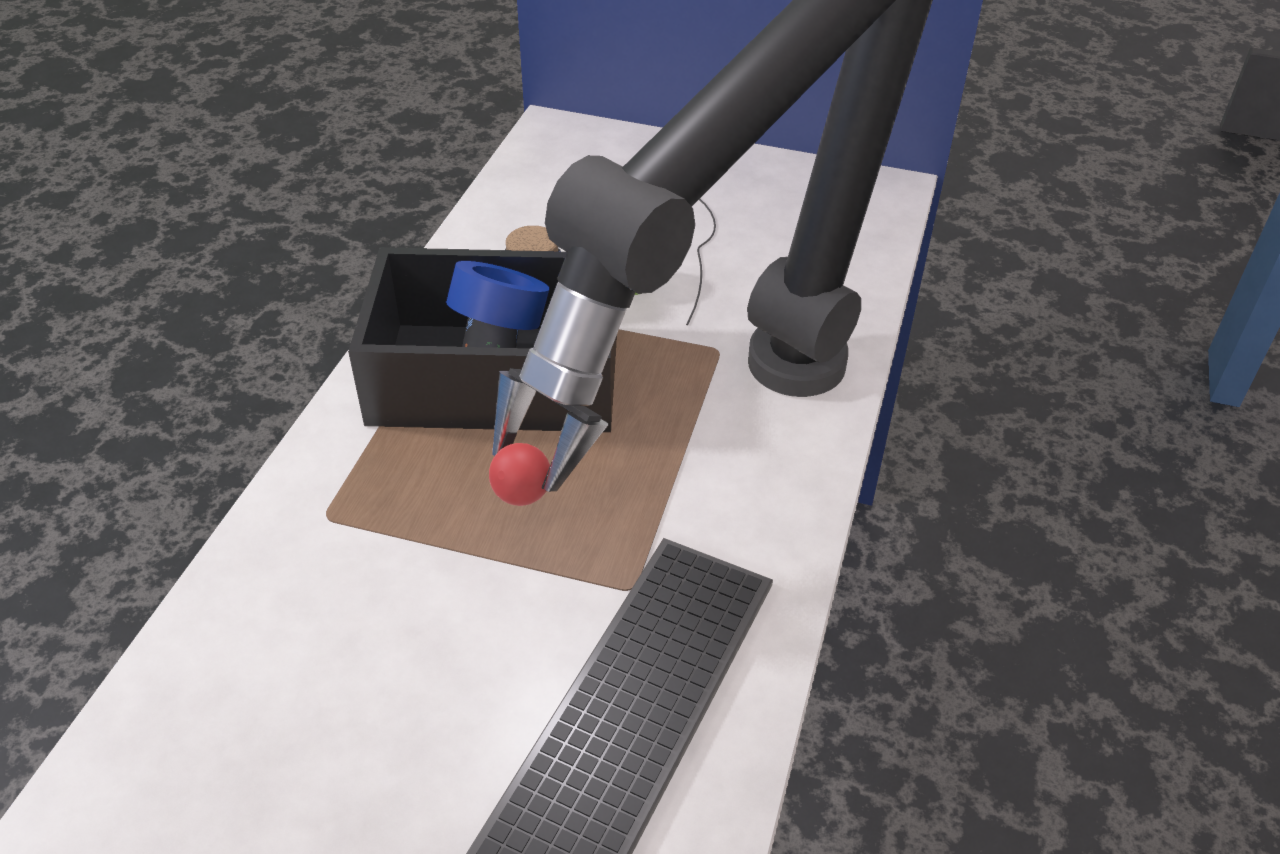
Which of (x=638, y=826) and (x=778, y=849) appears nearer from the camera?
(x=638, y=826)

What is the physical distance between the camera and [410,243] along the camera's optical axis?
3017mm

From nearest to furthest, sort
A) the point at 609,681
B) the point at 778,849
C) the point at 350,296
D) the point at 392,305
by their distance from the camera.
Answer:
1. the point at 609,681
2. the point at 392,305
3. the point at 778,849
4. the point at 350,296

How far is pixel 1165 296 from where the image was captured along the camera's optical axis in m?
2.90

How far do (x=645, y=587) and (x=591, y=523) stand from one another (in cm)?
11.8

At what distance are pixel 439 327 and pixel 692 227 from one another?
1.842ft

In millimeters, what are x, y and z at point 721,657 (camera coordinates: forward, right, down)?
(1215, 82, 233)

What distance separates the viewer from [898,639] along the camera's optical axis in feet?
7.15

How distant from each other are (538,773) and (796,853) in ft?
2.98

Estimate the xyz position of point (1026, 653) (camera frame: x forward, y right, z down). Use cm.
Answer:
(216.0, 69.4, 40.7)

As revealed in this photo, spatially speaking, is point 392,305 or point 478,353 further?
point 392,305

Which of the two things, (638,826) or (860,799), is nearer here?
(638,826)

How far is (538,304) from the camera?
4.719ft

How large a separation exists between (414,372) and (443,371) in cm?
3.4

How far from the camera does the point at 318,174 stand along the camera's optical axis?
3.23 m

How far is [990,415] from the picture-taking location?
259.7 centimetres

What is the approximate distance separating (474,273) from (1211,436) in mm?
1822

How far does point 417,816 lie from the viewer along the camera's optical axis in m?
1.10

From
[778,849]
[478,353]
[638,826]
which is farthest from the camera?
[778,849]

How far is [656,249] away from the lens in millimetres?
1099

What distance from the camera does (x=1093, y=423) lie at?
258.2 centimetres

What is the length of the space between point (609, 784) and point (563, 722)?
79mm

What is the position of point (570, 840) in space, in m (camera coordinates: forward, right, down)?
(1.072, -0.062, 0.368)
